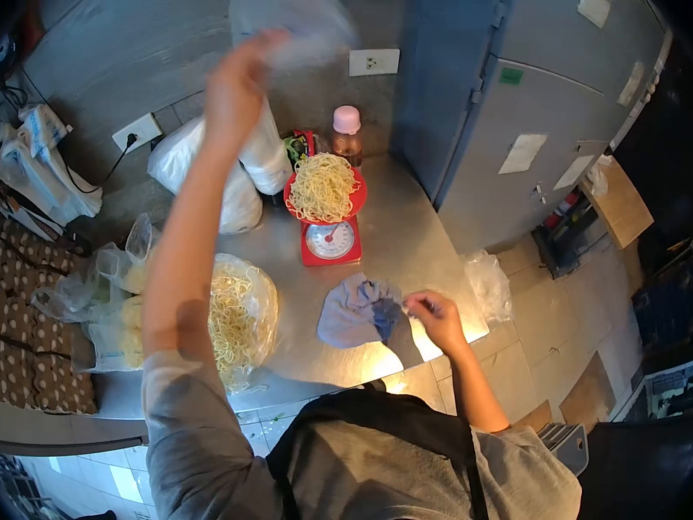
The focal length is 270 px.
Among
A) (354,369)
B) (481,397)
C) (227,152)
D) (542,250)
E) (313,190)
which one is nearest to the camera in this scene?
(227,152)

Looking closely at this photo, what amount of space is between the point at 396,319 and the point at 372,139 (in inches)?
20.11

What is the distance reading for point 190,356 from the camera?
0.682 feet

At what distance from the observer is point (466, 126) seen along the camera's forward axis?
18.56 inches

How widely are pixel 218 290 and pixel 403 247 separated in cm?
43.8

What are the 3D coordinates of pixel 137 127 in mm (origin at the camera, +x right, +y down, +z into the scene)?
(-471, -306, 407)

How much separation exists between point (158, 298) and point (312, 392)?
40.9 cm

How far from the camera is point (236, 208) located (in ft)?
1.918

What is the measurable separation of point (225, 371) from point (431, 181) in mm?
675

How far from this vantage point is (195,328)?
0.235m

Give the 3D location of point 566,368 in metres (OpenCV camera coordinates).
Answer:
(1.362, 0.654, 1.111)

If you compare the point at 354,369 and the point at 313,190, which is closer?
the point at 313,190

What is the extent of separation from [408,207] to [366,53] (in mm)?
413

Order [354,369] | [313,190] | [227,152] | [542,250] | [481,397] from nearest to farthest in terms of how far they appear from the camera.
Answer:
[227,152]
[481,397]
[313,190]
[354,369]
[542,250]

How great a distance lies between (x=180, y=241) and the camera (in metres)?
0.210

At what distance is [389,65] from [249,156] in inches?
15.37

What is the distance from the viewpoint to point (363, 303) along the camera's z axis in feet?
1.835

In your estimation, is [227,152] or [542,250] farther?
[542,250]

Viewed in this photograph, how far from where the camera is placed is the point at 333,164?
46.0 cm

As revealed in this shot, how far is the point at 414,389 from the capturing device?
1.262 metres

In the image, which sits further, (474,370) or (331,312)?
(331,312)

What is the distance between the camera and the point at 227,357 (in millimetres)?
451

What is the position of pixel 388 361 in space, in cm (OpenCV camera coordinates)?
(9.1, 21.6, 53.4)
